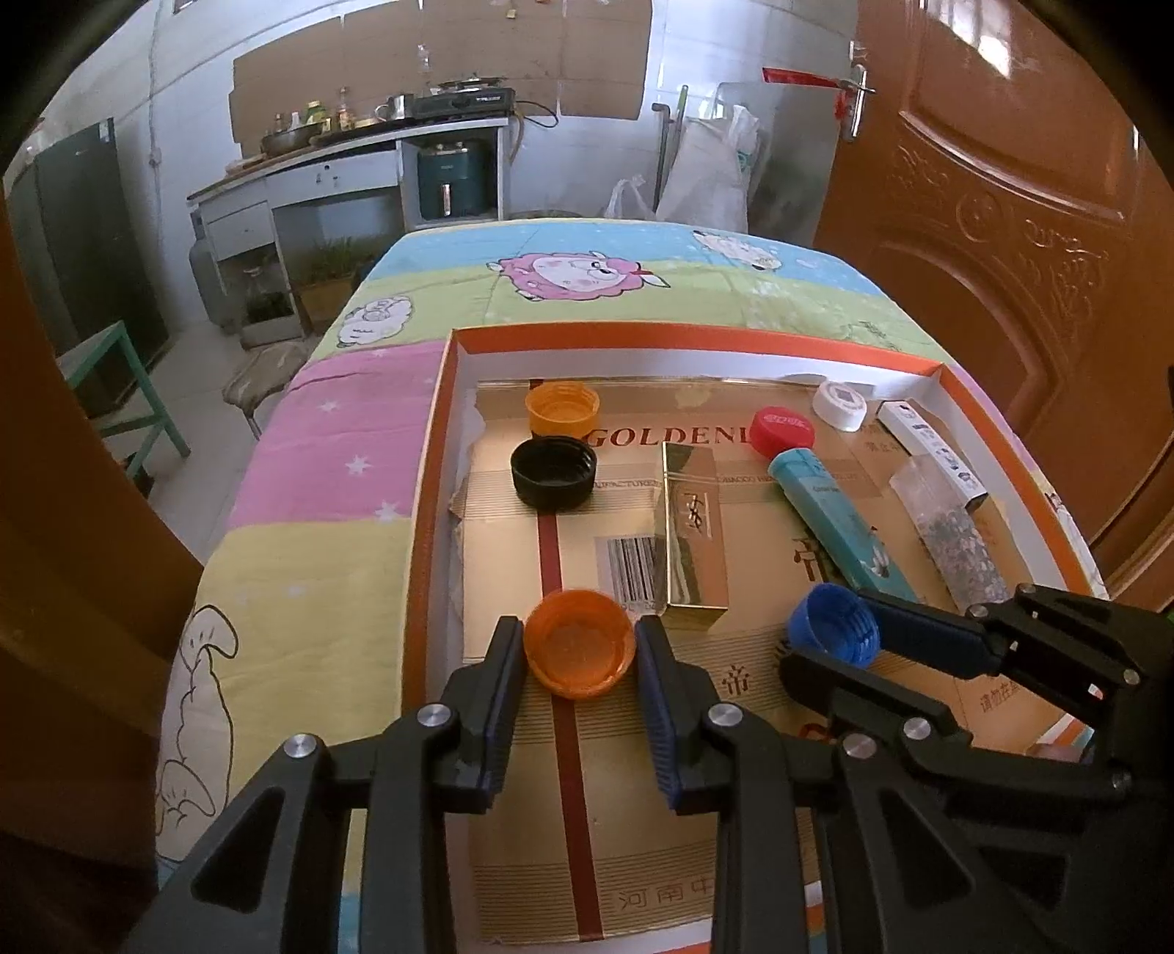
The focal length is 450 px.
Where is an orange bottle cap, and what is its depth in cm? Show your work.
Location: (577, 637)
Opposite edges: (537, 606), (619, 678)
Span in pixels = √((619 - 537)² + (678 - 606)²) = 109 px
Physical span ≈ 3.0 cm
Distance = focal length × physical span / span in pixels = 450 × 3.0 / 109 = 12.4 cm
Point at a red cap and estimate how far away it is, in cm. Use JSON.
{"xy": [776, 428], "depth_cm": 18.1}
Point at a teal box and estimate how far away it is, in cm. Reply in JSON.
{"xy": [813, 492], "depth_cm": 15.4}
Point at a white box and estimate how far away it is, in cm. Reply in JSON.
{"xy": [919, 439], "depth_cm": 18.9}
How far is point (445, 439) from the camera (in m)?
0.157
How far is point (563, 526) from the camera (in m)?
0.152
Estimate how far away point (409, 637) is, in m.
0.103
